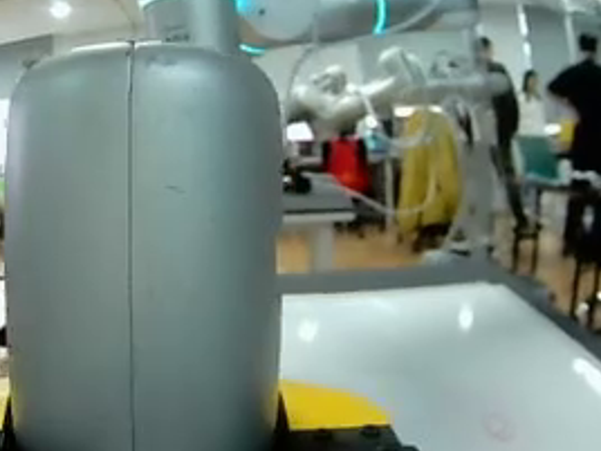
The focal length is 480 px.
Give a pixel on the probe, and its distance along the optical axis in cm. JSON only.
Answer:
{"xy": [144, 344], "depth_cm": 6.7}

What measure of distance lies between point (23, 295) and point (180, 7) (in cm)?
39.3

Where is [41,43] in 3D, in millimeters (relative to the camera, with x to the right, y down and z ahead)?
(-2886, -2106, 4564)

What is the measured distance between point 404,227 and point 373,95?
2536 mm

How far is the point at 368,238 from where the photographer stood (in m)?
4.509

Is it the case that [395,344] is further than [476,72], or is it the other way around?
[476,72]

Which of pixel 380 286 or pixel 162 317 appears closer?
pixel 162 317

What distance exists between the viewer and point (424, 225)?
12.517ft

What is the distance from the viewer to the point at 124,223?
2.59 inches

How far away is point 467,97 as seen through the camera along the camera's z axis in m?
1.932

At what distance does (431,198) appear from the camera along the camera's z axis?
3.605 m

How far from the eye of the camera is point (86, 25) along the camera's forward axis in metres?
4.558

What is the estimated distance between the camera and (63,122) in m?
0.064

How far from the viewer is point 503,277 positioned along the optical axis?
0.743 metres

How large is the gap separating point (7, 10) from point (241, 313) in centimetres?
499.5

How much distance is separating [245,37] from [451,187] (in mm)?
3272

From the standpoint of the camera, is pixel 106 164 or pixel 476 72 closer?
pixel 106 164

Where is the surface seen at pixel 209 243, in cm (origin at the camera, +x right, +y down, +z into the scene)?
(-1.4, 0.3, 7.2)
